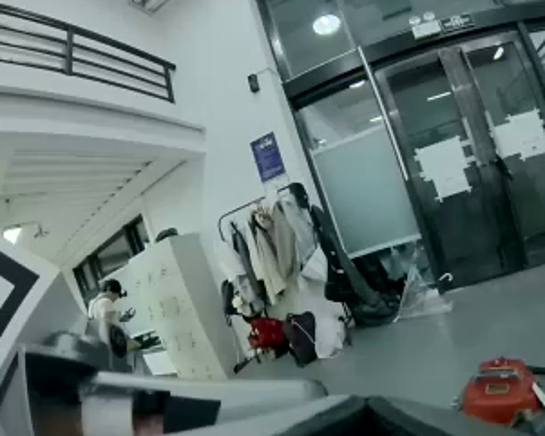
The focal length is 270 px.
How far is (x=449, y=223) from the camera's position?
2.31 metres

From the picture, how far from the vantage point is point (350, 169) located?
9.240ft

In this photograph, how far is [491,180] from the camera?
2.09 m

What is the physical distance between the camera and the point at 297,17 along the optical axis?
313.5 cm

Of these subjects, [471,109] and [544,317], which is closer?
[544,317]

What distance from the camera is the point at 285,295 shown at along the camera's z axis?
8.308 feet

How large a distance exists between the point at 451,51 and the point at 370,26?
3.072ft

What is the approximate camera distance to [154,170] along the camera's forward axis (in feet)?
12.12

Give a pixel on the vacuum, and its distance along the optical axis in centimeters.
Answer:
(504,389), 45.9 centimeters

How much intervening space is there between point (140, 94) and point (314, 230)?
2365 millimetres

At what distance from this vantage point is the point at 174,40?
3609 mm

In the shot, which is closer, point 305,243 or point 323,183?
point 305,243

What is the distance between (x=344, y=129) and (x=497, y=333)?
95.80 inches

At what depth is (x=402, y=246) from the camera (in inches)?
105.73

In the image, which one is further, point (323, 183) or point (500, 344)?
point (323, 183)

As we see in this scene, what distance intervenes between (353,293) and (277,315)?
0.80 meters

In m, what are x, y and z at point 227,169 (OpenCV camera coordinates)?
(-0.505, -0.539, 3.173)

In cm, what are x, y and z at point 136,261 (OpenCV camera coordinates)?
(-168.6, 48.4, 341.2)
